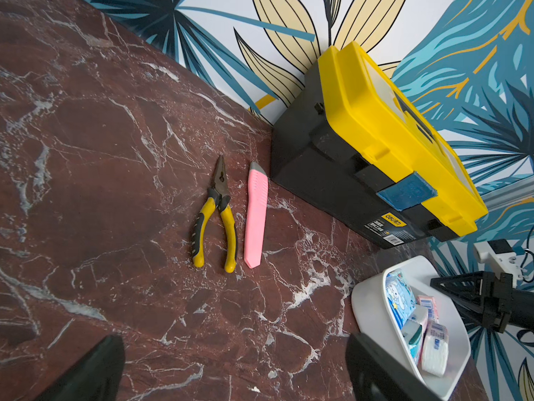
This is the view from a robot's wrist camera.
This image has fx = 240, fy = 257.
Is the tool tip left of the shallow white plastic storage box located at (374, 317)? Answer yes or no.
Yes.
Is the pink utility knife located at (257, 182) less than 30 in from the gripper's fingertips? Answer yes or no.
Yes.
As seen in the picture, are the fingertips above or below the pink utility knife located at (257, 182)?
In the picture, the fingertips are below the pink utility knife located at (257, 182).
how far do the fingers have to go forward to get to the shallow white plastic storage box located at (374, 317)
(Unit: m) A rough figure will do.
About 0.17 m, forward only.
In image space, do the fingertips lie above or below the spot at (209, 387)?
The fingertips appear above the spot at (209, 387) in the photo.
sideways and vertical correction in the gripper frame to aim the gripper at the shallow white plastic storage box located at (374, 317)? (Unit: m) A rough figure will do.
It's 0.20 m to the right and 0.19 m down in the gripper's frame.
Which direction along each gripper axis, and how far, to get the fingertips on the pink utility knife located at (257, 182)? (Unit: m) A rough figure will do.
The fingertips will meet the pink utility knife located at (257, 182) after a gripper-frame move of 0.03 m to the right, 0.04 m down and 0.27 m forward.
